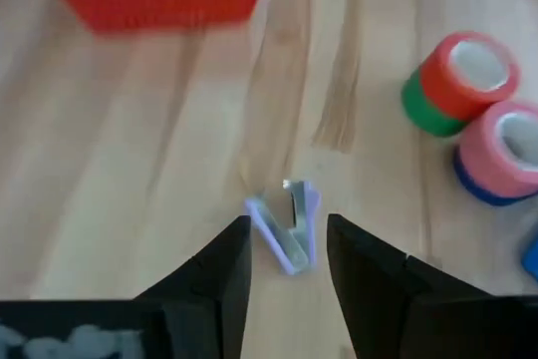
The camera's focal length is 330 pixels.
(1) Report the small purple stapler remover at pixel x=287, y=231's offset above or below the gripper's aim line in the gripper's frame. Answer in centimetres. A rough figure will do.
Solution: down: 4
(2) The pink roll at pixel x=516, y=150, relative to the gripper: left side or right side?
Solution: right
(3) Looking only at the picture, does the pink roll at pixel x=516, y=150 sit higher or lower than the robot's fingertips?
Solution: higher
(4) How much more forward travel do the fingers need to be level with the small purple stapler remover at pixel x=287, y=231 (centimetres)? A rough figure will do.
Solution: 8
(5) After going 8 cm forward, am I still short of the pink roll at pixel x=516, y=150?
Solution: yes
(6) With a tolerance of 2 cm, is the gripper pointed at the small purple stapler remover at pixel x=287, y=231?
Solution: no
